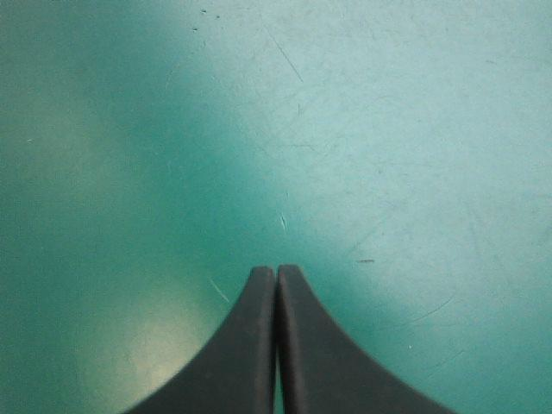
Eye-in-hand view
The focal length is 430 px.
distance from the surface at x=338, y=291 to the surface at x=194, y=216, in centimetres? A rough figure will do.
9
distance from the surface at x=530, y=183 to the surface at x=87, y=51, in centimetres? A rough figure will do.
26
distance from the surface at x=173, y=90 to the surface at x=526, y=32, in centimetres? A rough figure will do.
20
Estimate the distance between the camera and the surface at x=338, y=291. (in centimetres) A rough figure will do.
22
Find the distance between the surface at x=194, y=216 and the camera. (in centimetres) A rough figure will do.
24
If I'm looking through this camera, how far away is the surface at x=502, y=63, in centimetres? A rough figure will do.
23
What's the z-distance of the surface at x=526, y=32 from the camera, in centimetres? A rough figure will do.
24
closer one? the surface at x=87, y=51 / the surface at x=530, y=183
surface at x=530, y=183
